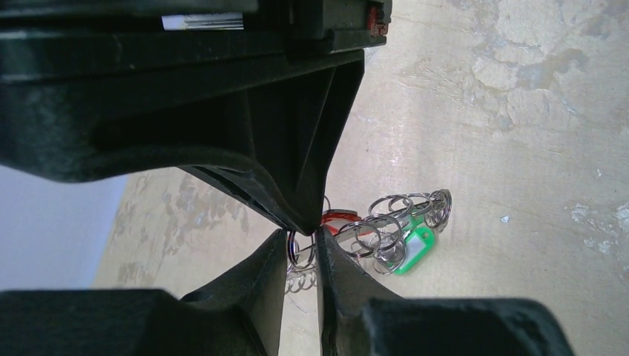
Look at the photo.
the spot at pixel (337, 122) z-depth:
12.4 centimetres.
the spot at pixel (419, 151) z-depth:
29.5 centimetres.
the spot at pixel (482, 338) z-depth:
3.0 centimetres.
